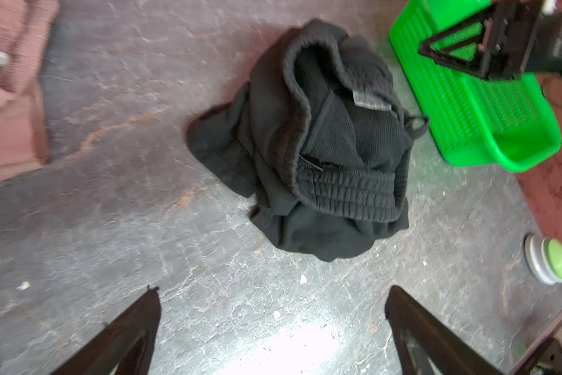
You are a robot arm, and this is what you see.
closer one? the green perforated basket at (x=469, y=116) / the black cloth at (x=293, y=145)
the black cloth
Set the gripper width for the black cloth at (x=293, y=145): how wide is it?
approximately 26.7 centimetres
